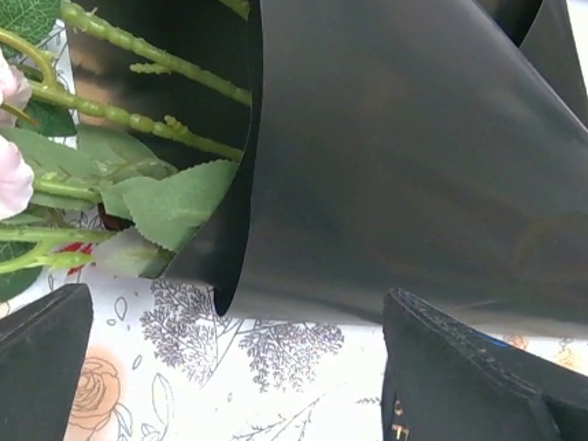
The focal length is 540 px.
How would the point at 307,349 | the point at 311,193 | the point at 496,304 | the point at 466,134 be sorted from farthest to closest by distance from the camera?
the point at 307,349
the point at 496,304
the point at 466,134
the point at 311,193

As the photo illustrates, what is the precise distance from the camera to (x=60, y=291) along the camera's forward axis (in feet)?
0.43

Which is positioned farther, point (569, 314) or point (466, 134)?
point (569, 314)

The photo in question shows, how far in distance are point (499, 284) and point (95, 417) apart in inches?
6.29

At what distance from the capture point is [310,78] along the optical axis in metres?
0.13

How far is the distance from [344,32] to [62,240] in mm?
106

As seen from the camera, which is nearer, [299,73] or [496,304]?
[299,73]

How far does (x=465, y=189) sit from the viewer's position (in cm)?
17.7

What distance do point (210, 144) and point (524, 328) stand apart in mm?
159

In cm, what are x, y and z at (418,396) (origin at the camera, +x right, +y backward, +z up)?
(2.7, -12.0, -3.9)

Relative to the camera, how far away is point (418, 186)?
0.17m

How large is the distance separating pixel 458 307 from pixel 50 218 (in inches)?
5.93

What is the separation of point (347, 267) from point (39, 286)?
4.44 inches

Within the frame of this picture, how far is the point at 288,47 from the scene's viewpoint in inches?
5.00

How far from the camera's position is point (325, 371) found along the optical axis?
23.9 cm

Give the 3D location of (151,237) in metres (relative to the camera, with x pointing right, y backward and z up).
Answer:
(-0.041, -0.151, -0.005)

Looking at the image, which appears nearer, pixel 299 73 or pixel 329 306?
pixel 299 73

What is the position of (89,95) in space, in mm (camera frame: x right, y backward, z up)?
(-79, -203, 49)

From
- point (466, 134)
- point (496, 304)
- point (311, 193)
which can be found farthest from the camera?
point (496, 304)

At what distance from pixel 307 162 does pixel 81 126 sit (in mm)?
104

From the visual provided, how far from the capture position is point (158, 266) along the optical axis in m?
0.17

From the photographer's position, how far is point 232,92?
0.20 metres

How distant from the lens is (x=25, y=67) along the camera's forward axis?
0.587 ft
